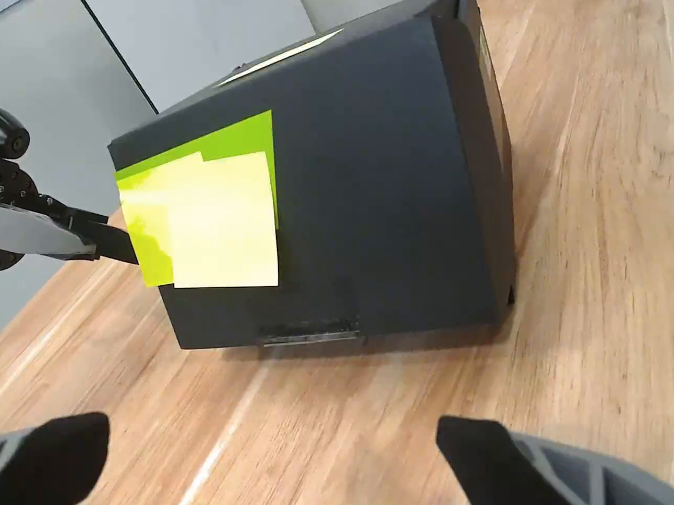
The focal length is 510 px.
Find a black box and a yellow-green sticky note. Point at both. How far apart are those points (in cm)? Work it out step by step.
Black box: pixel (389, 134), depth: about 24.5 cm
Yellow-green sticky note: pixel (223, 220), depth: about 30.2 cm
Offset across the image: about 9.4 cm
Depth offset = 30.2 - 24.5 = 5.7 cm
Distance = sqrt(offset across the image^2 + depth offset^2) = sqrt(9.4^2 + 5.7^2) = 11.0 cm
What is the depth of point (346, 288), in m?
0.294
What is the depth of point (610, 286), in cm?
29.4
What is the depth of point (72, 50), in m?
2.005
